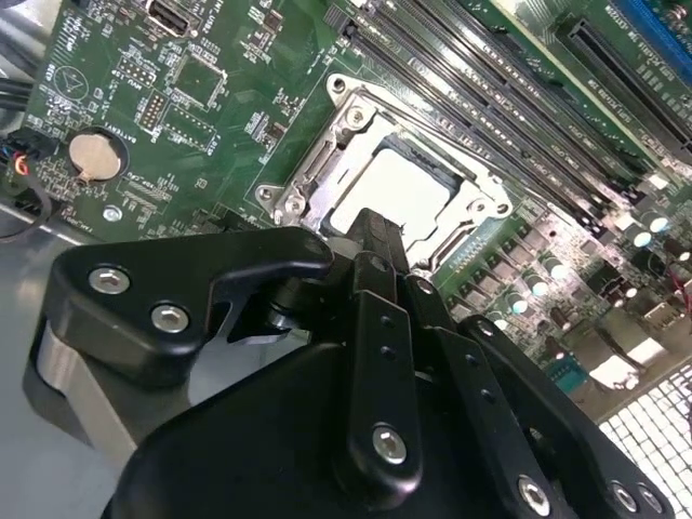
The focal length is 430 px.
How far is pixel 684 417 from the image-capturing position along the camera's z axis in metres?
0.202

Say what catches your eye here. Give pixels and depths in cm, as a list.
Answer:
- cpu [409, 181]: 18.4 cm

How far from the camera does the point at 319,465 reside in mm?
62

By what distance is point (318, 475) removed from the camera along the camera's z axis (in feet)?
0.200

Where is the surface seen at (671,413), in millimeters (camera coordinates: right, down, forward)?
(160, 76, 207)

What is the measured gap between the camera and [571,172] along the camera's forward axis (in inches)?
7.51

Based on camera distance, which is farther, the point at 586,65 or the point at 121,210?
the point at 121,210

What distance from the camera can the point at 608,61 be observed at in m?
0.163

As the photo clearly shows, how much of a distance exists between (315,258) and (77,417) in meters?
0.059

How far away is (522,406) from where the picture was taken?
0.324 feet

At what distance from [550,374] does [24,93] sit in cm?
30.5

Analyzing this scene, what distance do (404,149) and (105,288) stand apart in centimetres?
13.9

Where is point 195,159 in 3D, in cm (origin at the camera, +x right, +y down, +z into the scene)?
(-6.4, -4.2, 18.3)

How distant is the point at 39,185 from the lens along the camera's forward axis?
0.166m

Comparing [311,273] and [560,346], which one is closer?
[311,273]

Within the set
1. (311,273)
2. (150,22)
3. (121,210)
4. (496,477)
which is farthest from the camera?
(121,210)

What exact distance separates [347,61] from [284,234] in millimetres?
91

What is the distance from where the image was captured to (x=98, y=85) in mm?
166
